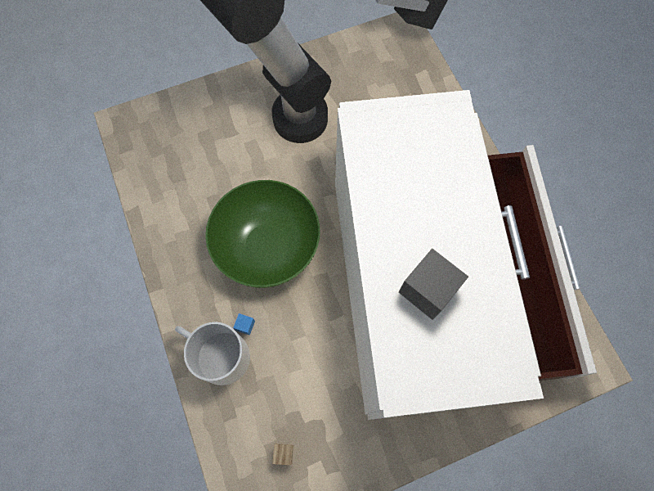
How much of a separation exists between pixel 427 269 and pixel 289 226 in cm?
38.1

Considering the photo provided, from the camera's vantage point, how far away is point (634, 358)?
176.4cm

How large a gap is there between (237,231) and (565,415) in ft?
4.46

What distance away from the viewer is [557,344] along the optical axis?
2.635 ft

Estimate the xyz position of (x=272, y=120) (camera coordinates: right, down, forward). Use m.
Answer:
(-0.105, -0.241, 1.002)

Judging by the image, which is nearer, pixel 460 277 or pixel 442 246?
pixel 460 277

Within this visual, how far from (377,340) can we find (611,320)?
1.52 metres

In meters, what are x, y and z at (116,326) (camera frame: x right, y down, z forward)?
(-0.732, 0.280, 1.802)

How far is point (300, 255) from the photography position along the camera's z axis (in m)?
0.89

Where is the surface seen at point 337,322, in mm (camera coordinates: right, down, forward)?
(17, 130, 872)

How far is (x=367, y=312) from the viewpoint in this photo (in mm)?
629

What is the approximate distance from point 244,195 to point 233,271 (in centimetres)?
13.4

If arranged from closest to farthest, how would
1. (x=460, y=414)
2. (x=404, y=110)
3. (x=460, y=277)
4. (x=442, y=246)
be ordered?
(x=460, y=277) < (x=442, y=246) < (x=404, y=110) < (x=460, y=414)

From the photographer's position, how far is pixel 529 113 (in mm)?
2084

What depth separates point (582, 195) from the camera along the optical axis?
77.38 inches

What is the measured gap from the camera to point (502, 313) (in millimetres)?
629

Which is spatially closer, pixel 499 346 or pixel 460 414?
pixel 499 346

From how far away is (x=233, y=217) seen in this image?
90.9 centimetres

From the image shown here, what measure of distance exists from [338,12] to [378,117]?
68.70 inches

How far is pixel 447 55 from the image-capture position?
217.8cm

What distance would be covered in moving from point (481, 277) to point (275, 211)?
41.3 cm

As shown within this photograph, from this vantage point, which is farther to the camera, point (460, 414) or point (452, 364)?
point (460, 414)

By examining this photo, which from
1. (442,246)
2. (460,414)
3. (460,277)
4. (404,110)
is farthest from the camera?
(460,414)
